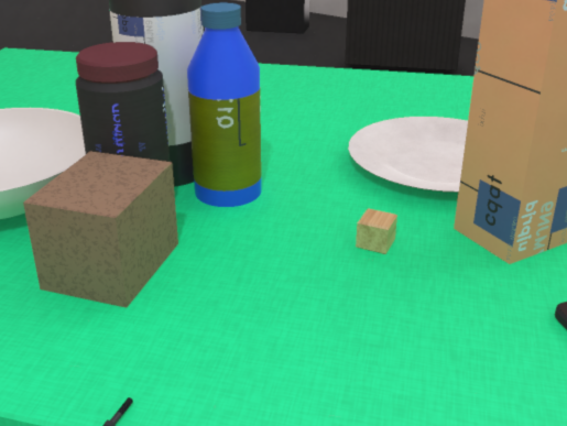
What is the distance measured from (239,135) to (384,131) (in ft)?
0.64

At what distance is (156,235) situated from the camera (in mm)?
474

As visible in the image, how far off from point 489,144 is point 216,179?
0.692 ft

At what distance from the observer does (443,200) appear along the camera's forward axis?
57.6cm

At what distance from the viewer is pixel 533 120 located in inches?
17.38

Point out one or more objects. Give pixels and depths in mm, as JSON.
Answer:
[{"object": "bolt", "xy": [117, 416], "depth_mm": 359}, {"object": "box", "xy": [104, 227], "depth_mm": 418}, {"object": "cube", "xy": [375, 231], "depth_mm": 498}]

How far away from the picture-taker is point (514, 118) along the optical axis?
454mm

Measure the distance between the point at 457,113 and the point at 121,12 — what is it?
388 mm

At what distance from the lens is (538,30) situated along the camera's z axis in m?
0.42

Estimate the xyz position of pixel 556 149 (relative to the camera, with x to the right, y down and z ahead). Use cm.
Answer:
(18.1, -4.3, 46.4)

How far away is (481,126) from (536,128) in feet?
0.15

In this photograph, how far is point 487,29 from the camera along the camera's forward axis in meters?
0.45

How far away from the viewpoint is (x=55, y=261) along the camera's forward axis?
0.45m

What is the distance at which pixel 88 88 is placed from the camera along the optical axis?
0.48 metres

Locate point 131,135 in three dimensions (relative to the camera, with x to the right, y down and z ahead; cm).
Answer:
(-11.2, -5.7, 49.5)
